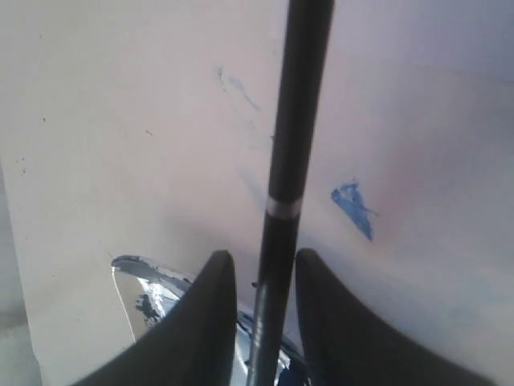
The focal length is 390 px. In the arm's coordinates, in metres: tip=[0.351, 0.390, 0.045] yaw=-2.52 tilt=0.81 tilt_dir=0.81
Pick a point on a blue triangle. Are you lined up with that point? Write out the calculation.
Blue triangle: at (352, 207)
Spot straight below the gripper: (335, 234)
Error right in the image ≈ 0.004 m
Error up in the image ≈ 0.013 m
Image right, in the arm's axes = (cos(yaw), sin(yaw)) = (cos(-2.52), sin(-2.52)) = (-0.813, -0.582)
Image up, in the arm's axes = (-sin(yaw), cos(yaw)) = (0.582, -0.813)
Move = error right × image right + error up × image up = 0.004 × (-0.813, -0.582) + 0.013 × (0.582, -0.813) = (0.004, -0.013) m
New position = tip + move = (0.351, 0.390) + (0.004, -0.013) = (0.355, 0.377) m
Length of the move = √(0.004² + (-0.013)²) = 0.014 m
Lined up (within 0.02 m)? 0.014 < 0.02, so yes
